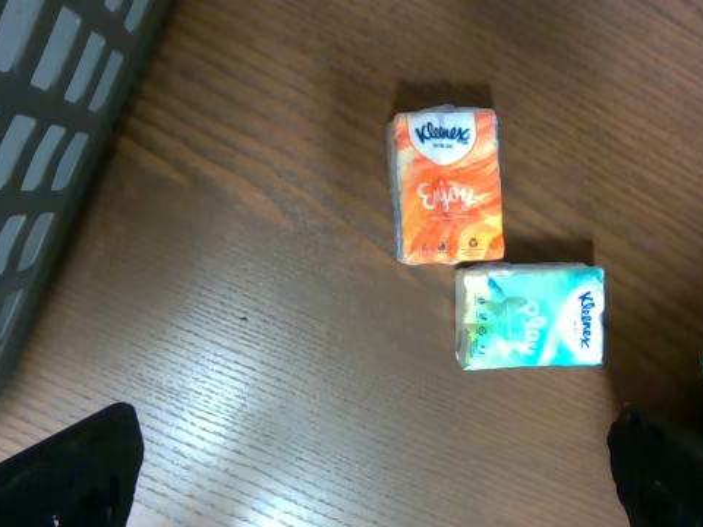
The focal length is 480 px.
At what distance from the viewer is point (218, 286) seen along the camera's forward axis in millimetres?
258

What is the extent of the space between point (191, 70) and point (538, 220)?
202mm

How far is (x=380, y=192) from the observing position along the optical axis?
0.843ft

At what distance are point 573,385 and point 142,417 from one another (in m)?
0.245

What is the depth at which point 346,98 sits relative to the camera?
0.251 m

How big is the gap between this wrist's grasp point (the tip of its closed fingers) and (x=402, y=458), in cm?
19.5

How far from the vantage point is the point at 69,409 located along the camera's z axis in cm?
26.2

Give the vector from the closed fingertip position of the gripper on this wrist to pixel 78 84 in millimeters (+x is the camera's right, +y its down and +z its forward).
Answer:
(-102, -99, 81)

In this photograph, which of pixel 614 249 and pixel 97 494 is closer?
pixel 97 494

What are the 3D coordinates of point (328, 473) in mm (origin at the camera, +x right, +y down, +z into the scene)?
(-13, 120, 271)

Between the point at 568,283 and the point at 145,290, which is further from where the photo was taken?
the point at 145,290

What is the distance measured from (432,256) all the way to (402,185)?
38 mm

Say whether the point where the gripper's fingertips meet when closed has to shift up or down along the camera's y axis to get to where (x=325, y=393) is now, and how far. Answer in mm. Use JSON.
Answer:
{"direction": "down", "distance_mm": 38}

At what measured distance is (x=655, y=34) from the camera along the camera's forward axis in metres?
0.255

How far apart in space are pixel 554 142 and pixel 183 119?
0.199 m

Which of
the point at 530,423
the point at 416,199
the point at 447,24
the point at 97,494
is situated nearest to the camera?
the point at 97,494

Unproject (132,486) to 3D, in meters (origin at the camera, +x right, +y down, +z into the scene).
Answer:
(-0.044, 0.045, 0.096)

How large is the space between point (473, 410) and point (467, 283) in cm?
8.3

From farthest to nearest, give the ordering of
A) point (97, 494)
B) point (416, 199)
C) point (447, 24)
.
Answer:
1. point (447, 24)
2. point (416, 199)
3. point (97, 494)

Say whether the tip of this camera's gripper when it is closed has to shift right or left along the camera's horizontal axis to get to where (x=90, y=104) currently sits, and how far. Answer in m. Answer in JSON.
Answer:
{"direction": "left", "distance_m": 0.107}

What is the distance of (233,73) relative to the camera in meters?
0.248

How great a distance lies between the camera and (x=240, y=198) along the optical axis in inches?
10.01

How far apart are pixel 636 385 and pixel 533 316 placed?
9.8cm

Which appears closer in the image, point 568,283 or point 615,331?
point 568,283

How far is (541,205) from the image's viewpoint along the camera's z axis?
10.28 inches

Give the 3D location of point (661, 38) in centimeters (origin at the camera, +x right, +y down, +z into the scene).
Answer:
(17.2, -12.5, 25.5)

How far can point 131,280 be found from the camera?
256 millimetres
